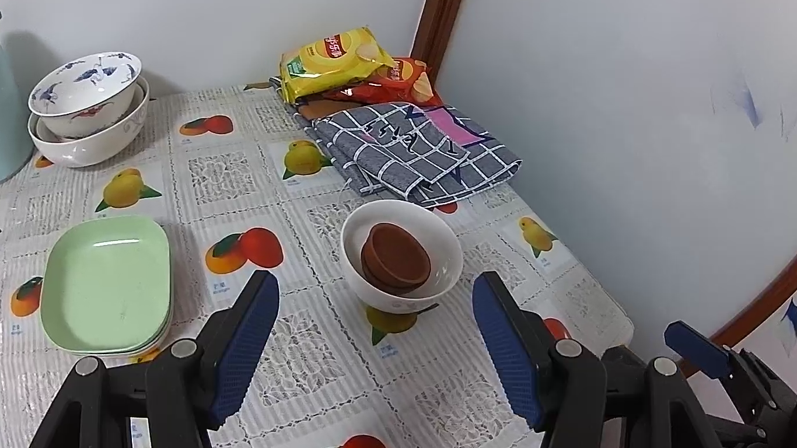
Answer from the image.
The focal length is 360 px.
Would you mind estimating how wide the white bowl near 443,247 is? A rough figure will do.
Answer: 115 millimetres
Measure how far the white bowl near 443,247 and the painted bowl near 84,86 are from each other. A rough figure will do.
Answer: 560 millimetres
What's farther from the viewpoint: the tabletop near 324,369 or the white bowl near 443,247?
Answer: the white bowl
What's the distance from my viewpoint to the painted bowl near 84,86? A rough figure will do.
Answer: 400 millimetres
